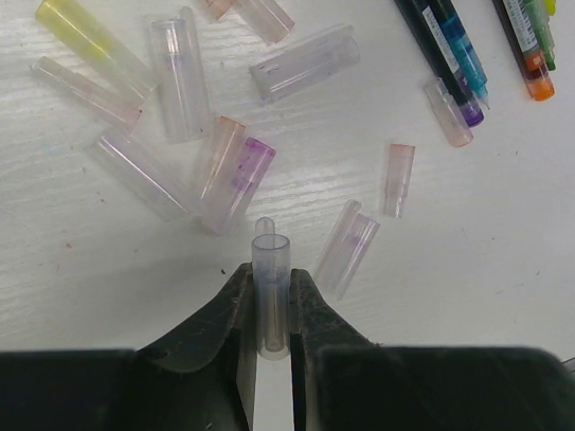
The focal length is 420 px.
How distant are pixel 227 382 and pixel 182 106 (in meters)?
0.109

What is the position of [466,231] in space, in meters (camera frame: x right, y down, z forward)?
(0.093, 0.008, 0.214)

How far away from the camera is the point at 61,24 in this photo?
13.1cm

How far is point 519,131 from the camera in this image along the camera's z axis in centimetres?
20.9

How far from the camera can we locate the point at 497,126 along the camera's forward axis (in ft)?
0.666

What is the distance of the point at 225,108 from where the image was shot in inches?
6.13

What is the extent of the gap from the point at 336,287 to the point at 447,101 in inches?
3.87

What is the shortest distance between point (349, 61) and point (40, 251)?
0.137m

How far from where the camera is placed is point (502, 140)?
206 millimetres

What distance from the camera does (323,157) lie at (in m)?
0.175

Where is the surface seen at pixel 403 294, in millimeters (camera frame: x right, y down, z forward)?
(60, 41, 210)

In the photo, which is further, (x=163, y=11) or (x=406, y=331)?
(x=406, y=331)

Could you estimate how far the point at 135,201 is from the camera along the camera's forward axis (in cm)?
15.3

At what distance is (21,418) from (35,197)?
0.131 meters

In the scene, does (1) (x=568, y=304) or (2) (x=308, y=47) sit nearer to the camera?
(2) (x=308, y=47)

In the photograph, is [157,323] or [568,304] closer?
[157,323]

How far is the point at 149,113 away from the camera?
147 millimetres

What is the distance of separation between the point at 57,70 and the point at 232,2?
63 mm

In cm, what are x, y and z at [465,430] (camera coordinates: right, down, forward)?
(1.3, 1.6, 2.9)

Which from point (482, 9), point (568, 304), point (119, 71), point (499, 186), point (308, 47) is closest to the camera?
point (119, 71)

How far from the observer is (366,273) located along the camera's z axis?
0.199m

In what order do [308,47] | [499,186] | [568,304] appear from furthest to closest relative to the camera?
[568,304]
[499,186]
[308,47]

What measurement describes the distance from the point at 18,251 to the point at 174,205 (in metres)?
0.055
